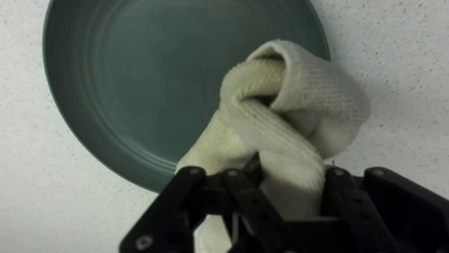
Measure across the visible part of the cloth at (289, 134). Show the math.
Real size ≈ 7.3 cm
Edge pixels: (220, 99), (331, 155)
Size in the image = sqrt((331 - 220)^2 + (155 - 99)^2) = 124 px
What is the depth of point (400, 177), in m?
0.119
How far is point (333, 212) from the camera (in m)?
0.108
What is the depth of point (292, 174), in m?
0.125
